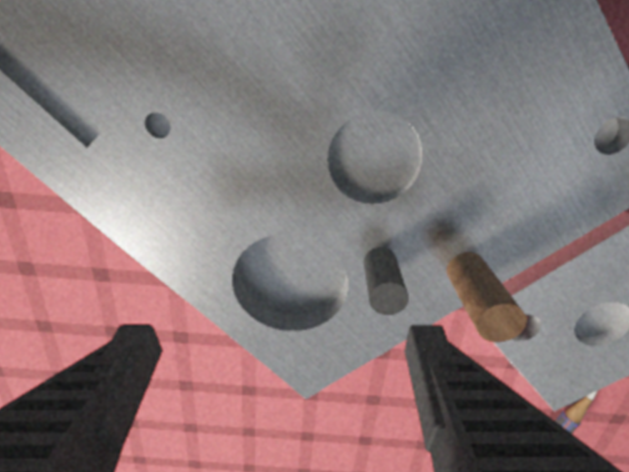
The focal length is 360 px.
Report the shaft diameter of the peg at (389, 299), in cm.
1.4

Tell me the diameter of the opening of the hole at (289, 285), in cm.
5.2

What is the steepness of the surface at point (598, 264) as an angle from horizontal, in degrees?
0

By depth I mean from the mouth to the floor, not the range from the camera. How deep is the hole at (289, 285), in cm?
1.3

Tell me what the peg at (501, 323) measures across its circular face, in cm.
1.6

